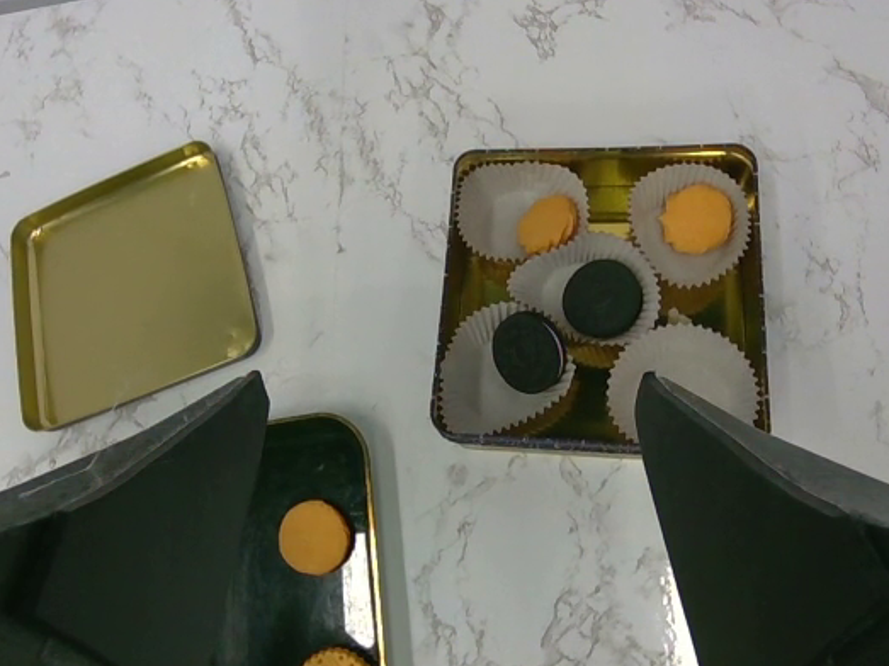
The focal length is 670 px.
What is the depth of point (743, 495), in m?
0.095
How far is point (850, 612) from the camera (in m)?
0.069
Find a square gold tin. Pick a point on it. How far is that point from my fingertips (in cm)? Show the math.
Where the fingertips would meet: at (447, 395), depth ≈ 14.9 cm
Square gold tin: at (131, 296), depth ≈ 47.7 cm
Forward = object depth - fingertip depth = 47.7 - 14.9 = 32.8 cm
Right of the fingertips ≈ -23.2 cm
Down from the fingertips ≈ -2.5 cm
Distance = √(forward² + right² + down²) = √(32.8² + (-23.2)² + (-2.5)²) = 40.3 cm
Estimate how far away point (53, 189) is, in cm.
52.5
